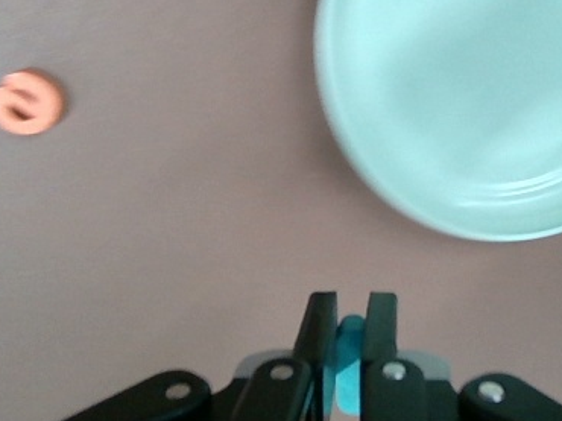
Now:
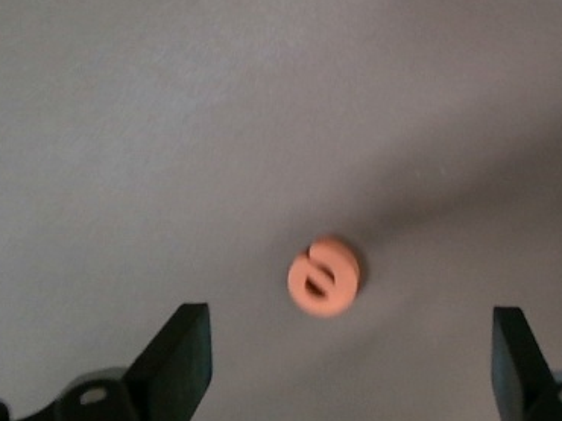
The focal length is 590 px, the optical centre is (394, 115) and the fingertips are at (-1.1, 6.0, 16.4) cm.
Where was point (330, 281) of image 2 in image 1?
[31, 107]
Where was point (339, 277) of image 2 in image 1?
[41, 106]
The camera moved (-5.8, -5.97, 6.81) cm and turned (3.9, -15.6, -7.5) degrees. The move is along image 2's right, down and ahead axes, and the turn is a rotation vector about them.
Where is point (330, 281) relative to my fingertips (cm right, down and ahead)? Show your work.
Same point in image 1: (31, 107)
Lens distortion: small
Without the rotation = (31, 107) rotated by (-3.9, 15.6, 7.5) degrees = (226, 114)
Shift in y = 114 - 281 = -167 px
Pixels from centre = 114 - 115 = -1 px
Depth = (focal length * move down - pixels from centre * move ahead) / shift = (590 * (-5.97) - (-1) * 6.81) / (-167) = (-3522.3 - (-6.81)) / (-167) = -3515.49 / (-167) = 21.1 cm
Right of the camera = (x - centre x) * depth / focal length = (330 - 394) * 21.1 / 590 = -2.3 cm
Down from the camera = (y - centre y) * depth / focal length = (281 - 115) * 21.1 / 590 = 5.9 cm
Offset = (right, down, depth) - fingertips = (-2.3, 5.9, 21.1) - (-1.1, 6.0, 16.4) = (-1.2, -0.1, 4.7) cm
Between the fingers? no
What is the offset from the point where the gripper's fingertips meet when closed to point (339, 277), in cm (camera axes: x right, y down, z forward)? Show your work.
Same point in image 1: (41, 106)
Lens distortion: small
Without the rotation = (41, 106) rotated by (-3.9, 15.6, 7.5) degrees = (234, 114)
Shift in y = 114 - 277 = -163 px
Pixels from centre = 114 - 115 = -1 px
Depth = (focal length * move down - pixels from centre * move ahead) / shift = (590 * (-5.97) - (-1) * 6.81) / (-163) = (-3522.3 - (-6.81)) / (-163) = -3515.49 / (-163) = 21.6 cm
Right of the camera = (x - centre x) * depth / focal length = (339 - 394) * 21.6 / 590 = -2.0 cm
Down from the camera = (y - centre y) * depth / focal length = (277 - 115) * 21.6 / 590 = 5.9 cm
Offset = (right, down, depth) - fingertips = (-2.0, 5.9, 21.6) - (-1.1, 6.0, 16.4) = (-0.9, -0.1, 5.2) cm
Between the fingers? no
